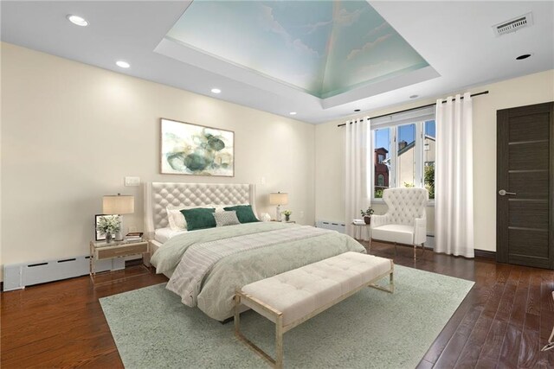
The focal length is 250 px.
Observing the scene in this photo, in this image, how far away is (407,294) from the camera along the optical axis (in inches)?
111

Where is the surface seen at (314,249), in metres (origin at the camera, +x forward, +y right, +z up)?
(2.87, 0.43, -0.74)

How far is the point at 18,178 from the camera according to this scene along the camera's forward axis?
3.05 metres

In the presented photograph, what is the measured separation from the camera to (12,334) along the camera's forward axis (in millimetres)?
2076

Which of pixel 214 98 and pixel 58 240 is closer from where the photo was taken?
pixel 58 240

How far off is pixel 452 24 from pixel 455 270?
3215mm

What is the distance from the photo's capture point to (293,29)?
4078mm

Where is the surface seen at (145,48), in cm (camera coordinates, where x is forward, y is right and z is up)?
(314, -164, 170)

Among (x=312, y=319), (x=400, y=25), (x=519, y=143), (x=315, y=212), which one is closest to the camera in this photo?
(x=312, y=319)

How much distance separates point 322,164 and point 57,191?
5.37 m

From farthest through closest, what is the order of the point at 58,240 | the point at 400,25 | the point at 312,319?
1. the point at 58,240
2. the point at 400,25
3. the point at 312,319

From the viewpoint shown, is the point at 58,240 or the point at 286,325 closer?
the point at 286,325

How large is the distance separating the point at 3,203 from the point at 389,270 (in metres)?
4.50

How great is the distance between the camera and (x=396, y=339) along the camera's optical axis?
6.56 ft

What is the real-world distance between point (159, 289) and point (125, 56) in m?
3.01

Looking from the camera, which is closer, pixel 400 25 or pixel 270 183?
pixel 400 25

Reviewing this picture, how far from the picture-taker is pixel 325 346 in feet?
6.24

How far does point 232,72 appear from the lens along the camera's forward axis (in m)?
3.95

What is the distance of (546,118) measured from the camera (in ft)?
12.3

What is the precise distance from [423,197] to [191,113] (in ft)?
14.9

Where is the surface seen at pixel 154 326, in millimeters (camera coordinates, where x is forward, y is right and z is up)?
(2176, -1060, -1228)

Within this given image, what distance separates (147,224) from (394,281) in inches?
142

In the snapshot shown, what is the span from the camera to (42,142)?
320cm
